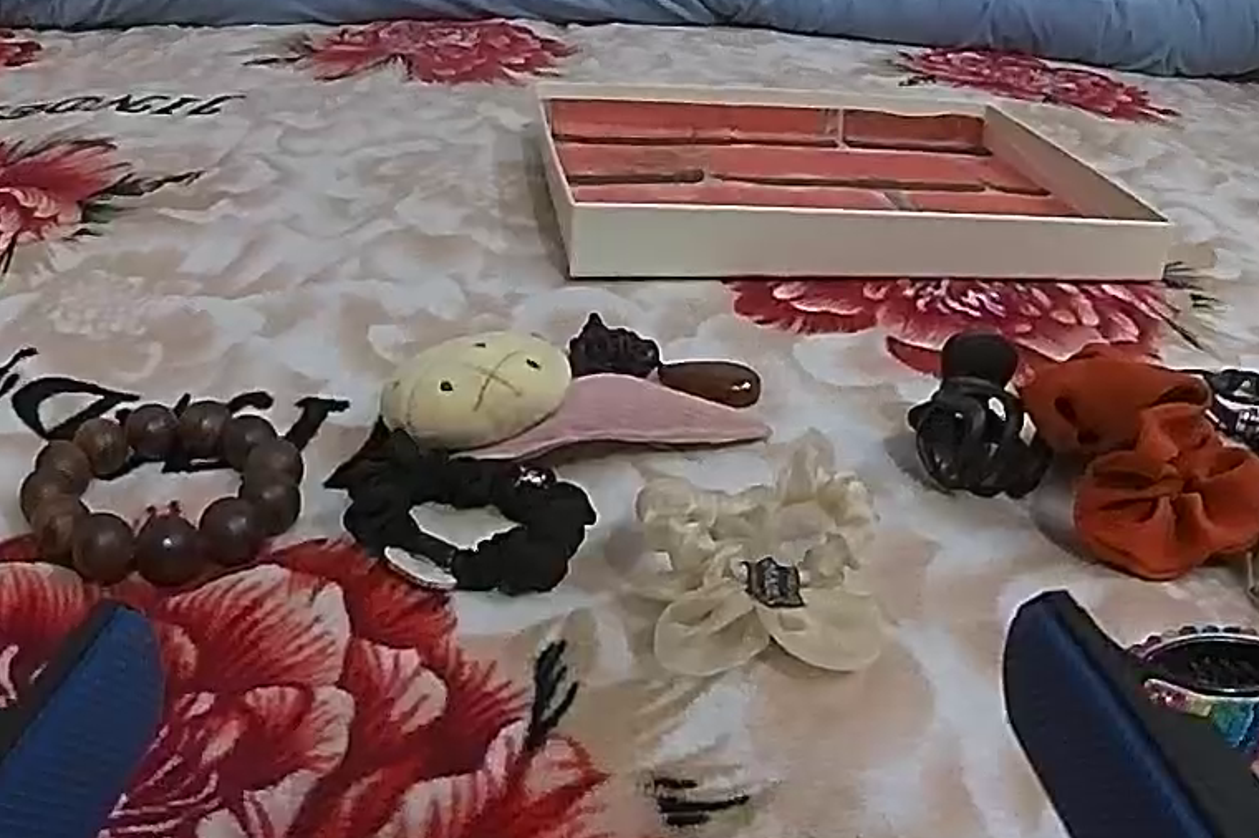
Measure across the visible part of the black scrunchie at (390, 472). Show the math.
True span ≈ 7.6 cm
Opposite edges: (334, 485), (578, 548)
Apparent span = √((578 - 334)² + (548 - 485)²) = 252 px
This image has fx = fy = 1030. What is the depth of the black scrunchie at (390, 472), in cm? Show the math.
Distance from the camera = focal length × true span / apparent span = 1030 × 7.6 / 252 = 31.1 cm
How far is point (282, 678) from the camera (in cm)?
23.6
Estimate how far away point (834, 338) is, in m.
0.431
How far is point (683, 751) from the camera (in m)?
0.221
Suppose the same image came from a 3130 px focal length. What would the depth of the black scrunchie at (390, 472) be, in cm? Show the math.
Distance from the camera = focal length × true span / apparent span = 3130 × 7.6 / 252 = 94.4 cm
